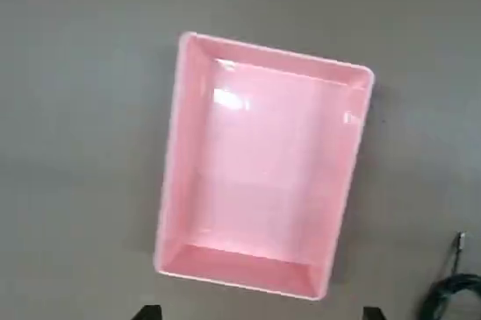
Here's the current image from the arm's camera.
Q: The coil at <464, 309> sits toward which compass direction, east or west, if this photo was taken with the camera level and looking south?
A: west
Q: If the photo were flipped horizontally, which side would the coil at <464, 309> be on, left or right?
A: left
